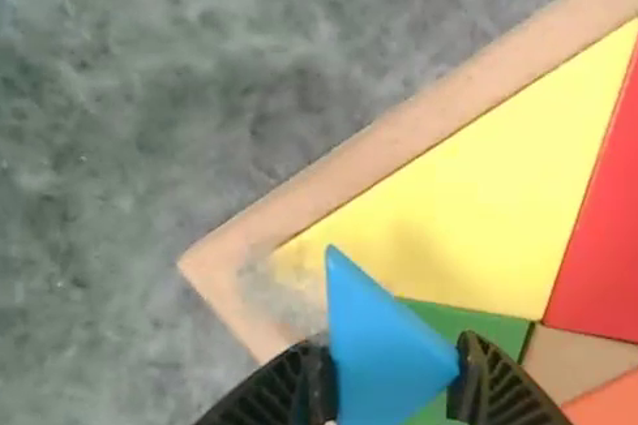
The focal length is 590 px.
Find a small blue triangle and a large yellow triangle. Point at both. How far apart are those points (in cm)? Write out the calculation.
Small blue triangle: pixel (395, 364), depth ≈ 11.4 cm
Large yellow triangle: pixel (465, 228), depth ≈ 13.5 cm
Gap in the image plane ≈ 3.1 cm
Depth gap = 13.5 - 11.4 = 2.1 cm
Total distance = sqrt(gap in the image plane^2 + depth gap^2) = sqrt(3.1^2 + 2.1^2) = 3.7 cm
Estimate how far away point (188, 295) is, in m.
0.150
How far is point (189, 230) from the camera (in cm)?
14.4
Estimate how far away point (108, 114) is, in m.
0.134
